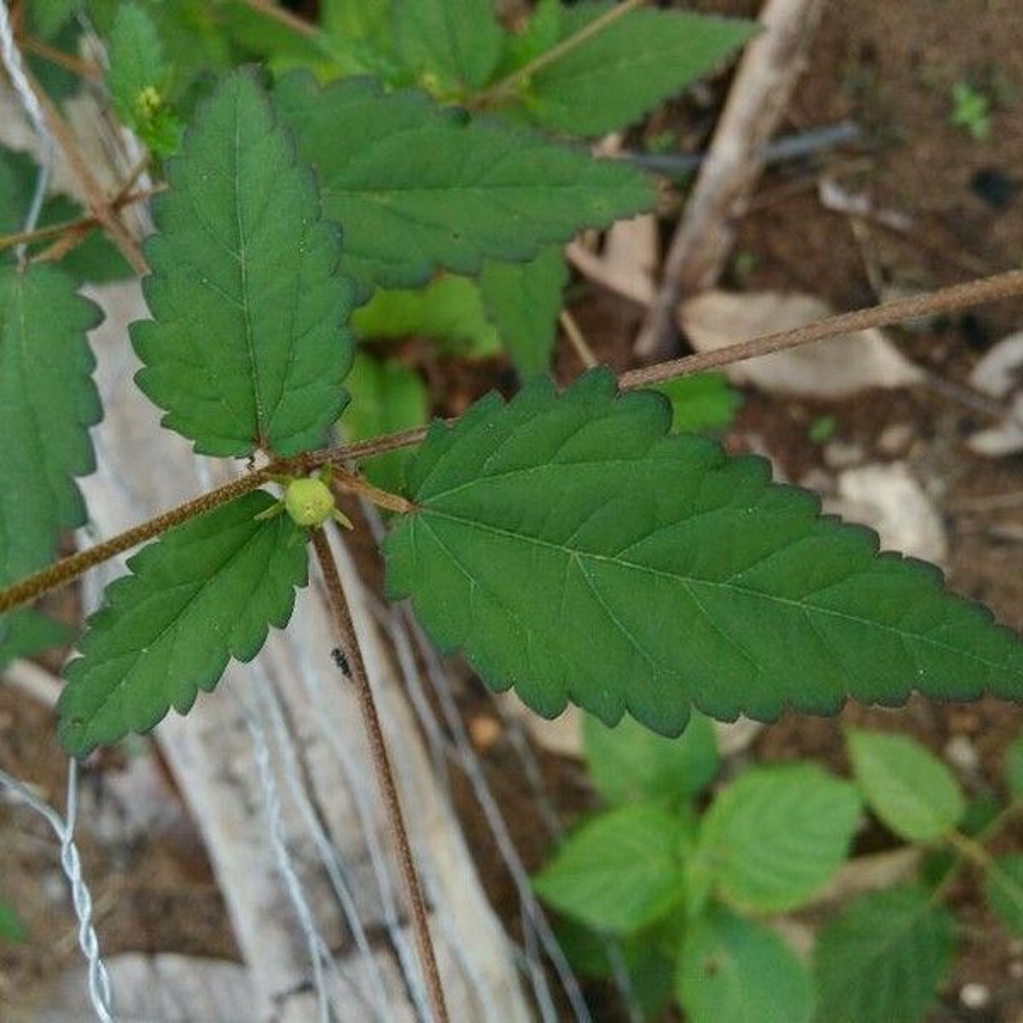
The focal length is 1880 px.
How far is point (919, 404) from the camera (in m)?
0.389
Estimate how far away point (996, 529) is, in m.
0.388
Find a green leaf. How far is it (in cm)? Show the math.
Location: (244, 287)
Endpoints: (231, 75), (251, 450)
Size in pixels = √((251 − 231)² + (450 − 75)²) = 376 px
Actual size ≈ 3.9 cm
Distance from the camera = focal length × actual size ÷ size in pixels = 1880 × 3.9 ÷ 376 = 19.5 cm
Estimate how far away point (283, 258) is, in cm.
19.5
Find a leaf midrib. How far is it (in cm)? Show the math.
Location: (715, 583)
Endpoints: (418, 512), (1001, 665)
Size in pixels = √((1001 − 418)² + (665 − 512)²) = 603 px
Actual size ≈ 6.1 cm
Distance from the camera = focal length × actual size ÷ size in pixels = 1880 × 6.1 ÷ 603 = 19.0 cm
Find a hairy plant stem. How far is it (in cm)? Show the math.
Location: (91, 183)
Endpoints: (31, 79), (142, 273)
Size in pixels = √((142 − 31)² + (273 − 79)²) = 224 px
Actual size ≈ 2.7 cm
Distance from the camera = focal length × actual size ÷ size in pixels = 1880 × 2.7 ÷ 224 = 22.7 cm
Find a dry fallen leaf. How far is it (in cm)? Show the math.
Location: (797, 362)
Endpoints: (679, 311), (918, 381)
Size in pixels = √((918 − 679)² + (381 − 311)²) = 249 px
Actual size ≈ 5.1 cm
Distance from the camera = focal length × actual size ÷ size in pixels = 1880 × 5.1 ÷ 249 = 38.5 cm
